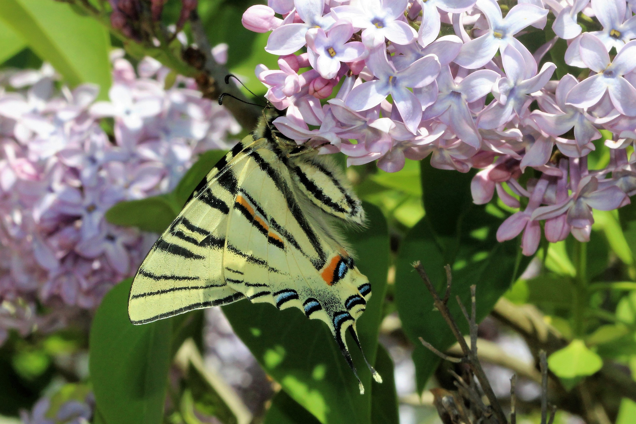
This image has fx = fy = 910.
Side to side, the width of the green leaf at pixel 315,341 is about 1.5 inches.
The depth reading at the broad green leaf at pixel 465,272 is 6.8 inches.
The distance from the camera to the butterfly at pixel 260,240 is 6.5 inches.
